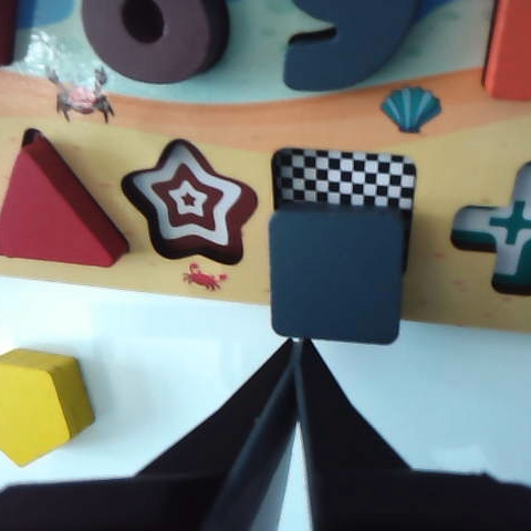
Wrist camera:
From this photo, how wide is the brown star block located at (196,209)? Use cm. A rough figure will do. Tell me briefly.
To grasp the brown star block located at (196,209), the gripper must open about 3 centimetres.
